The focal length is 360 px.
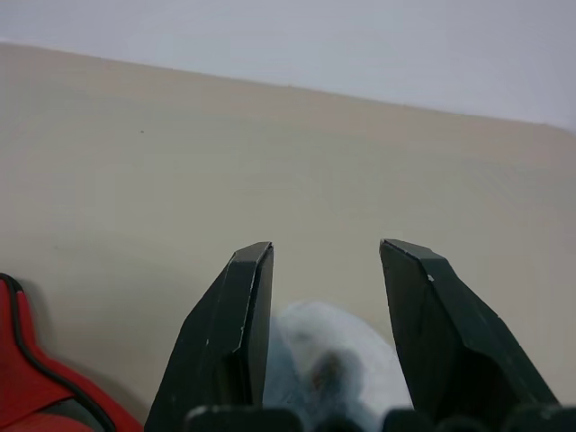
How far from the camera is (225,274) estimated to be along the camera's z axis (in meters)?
0.075

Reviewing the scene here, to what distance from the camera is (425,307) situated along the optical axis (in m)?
0.071

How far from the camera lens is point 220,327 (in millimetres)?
63

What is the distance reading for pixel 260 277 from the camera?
75 millimetres

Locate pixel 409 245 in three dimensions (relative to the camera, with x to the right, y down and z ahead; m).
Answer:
(0.032, 0.007, 0.092)

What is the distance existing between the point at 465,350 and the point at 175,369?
0.049 m

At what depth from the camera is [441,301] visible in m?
0.066

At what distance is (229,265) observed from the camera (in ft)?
0.255

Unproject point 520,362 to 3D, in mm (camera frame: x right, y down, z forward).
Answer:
(40, 25, 60)

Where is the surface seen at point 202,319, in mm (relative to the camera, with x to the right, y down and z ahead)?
(-15, 19, 65)

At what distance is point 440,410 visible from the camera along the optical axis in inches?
2.60

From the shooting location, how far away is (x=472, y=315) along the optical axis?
0.209 feet

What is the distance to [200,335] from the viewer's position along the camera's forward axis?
6.2 centimetres
